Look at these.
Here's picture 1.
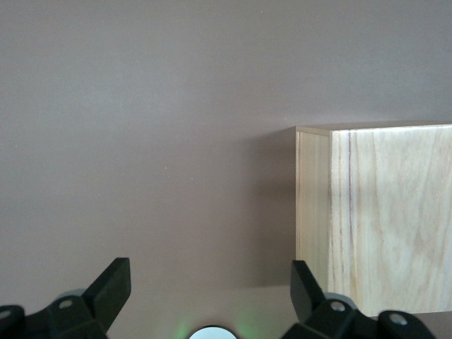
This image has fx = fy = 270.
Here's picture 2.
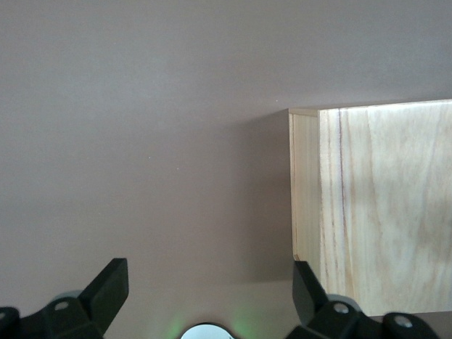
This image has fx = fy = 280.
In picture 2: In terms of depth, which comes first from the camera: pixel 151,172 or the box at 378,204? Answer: For pixel 151,172 versus the box at 378,204, closer to the camera is the box at 378,204.
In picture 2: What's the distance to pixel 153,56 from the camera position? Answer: Seen from the camera, pixel 153,56 lies at a depth of 57.6 centimeters.
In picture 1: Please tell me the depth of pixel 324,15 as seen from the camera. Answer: The estimated depth of pixel 324,15 from the camera is 59.1 centimeters.
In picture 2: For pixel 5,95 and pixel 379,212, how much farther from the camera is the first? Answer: Taking pixel 379,212 as the reference, pixel 5,95 is farther away by 17.6 centimeters.
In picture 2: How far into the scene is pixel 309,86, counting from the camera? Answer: The camera is separated from pixel 309,86 by 58.5 centimeters.
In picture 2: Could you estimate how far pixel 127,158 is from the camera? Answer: From the lens, pixel 127,158 is about 62.2 centimeters away.
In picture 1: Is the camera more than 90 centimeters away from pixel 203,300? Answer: No.
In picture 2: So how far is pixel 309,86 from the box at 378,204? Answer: Measured in 3D, the distance from pixel 309,86 to the box at 378,204 is 28.6 centimeters.
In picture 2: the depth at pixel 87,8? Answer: From where the picture was taken, pixel 87,8 is about 55.7 centimeters away.
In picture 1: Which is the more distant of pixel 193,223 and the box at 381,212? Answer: Of pixel 193,223 and the box at 381,212, the one with the larger depth is pixel 193,223.
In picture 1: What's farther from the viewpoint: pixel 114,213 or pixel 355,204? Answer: As for pixel 114,213 and pixel 355,204, the farther away is pixel 114,213.
